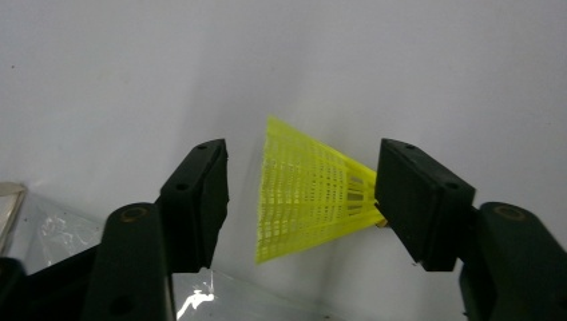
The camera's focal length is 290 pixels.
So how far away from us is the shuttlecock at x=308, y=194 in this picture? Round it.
approx. 0.11 m
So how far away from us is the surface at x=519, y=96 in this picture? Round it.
approx. 0.14 m
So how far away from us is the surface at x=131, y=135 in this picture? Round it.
approx. 0.18 m
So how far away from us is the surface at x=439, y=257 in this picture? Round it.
approx. 0.08 m
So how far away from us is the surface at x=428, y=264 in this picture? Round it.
approx. 0.08 m
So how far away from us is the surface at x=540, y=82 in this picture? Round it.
approx. 0.14 m
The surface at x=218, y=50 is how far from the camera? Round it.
approx. 0.17 m
